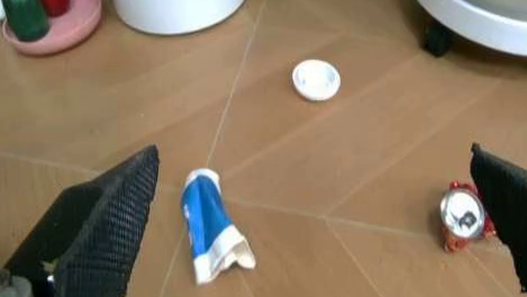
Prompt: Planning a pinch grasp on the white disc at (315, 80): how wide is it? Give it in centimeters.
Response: 9.4 cm

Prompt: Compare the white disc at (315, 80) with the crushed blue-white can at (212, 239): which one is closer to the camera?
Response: The crushed blue-white can

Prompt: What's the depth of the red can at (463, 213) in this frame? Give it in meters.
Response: 0.482 m

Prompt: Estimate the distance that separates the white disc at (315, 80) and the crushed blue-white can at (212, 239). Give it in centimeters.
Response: 33.9 cm

